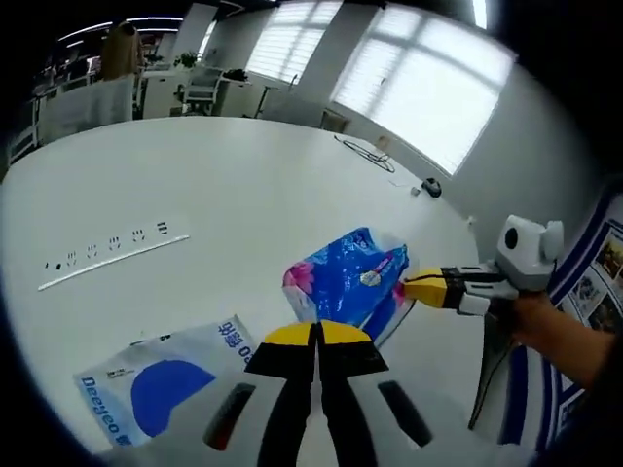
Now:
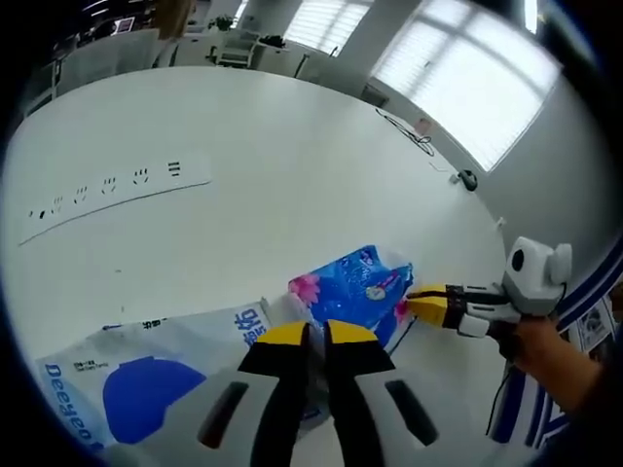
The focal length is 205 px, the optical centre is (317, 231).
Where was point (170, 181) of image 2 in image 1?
[162, 238]
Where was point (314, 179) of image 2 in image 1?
[271, 222]
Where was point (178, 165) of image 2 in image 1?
[165, 225]
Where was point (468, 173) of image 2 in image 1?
[431, 181]
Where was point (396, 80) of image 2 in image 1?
[355, 101]
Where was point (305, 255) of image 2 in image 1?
[266, 283]
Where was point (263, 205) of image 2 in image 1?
[232, 250]
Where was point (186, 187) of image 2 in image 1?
[174, 242]
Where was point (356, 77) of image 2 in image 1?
[316, 103]
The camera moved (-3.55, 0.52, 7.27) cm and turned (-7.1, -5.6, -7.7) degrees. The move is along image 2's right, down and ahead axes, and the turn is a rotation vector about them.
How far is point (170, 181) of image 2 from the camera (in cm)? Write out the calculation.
Same point in image 1: (162, 238)
Lens distortion: too large to triangulate
Depth: about 17.2 cm
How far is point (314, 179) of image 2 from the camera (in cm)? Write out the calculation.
Same point in image 1: (271, 222)
Lens distortion: small
Without the rotation = (271, 222) rotated by (7.1, 5.6, 7.7) degrees = (294, 192)
Shift in x = 294 - 314 = -20 px
Pixels from centre = 294 - 317 = -23 px
Depth = (focal length * move right - pixels from centre * move ahead) / shift = (205 * (-3.55) - (-23) * 7.27) / (-20) = (-727.75 - (-167.21)) / (-20) = -560.54 / (-20) = 28.0 cm
